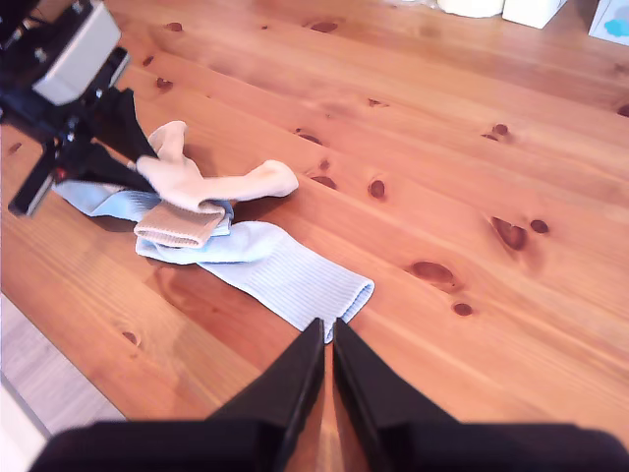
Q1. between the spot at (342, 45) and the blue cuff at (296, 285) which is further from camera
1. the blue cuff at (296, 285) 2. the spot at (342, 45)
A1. 2

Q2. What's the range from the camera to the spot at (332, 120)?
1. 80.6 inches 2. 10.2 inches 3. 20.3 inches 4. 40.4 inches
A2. 3

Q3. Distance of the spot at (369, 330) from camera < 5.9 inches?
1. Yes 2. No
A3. 2

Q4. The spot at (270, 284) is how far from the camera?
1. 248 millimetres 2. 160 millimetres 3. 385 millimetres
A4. 3

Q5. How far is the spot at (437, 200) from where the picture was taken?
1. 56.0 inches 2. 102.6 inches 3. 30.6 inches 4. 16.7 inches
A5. 4

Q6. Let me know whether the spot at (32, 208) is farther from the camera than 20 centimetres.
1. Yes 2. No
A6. 1

